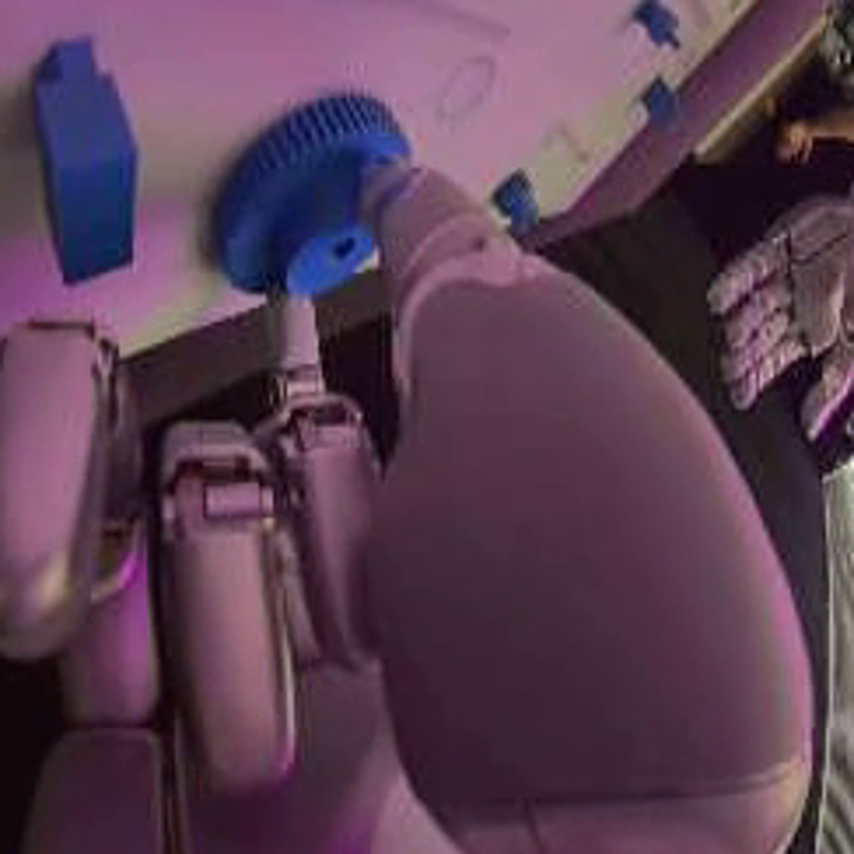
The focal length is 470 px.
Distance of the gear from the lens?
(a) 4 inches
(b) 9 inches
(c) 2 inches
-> (a)
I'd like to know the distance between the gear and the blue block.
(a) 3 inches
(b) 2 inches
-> (a)
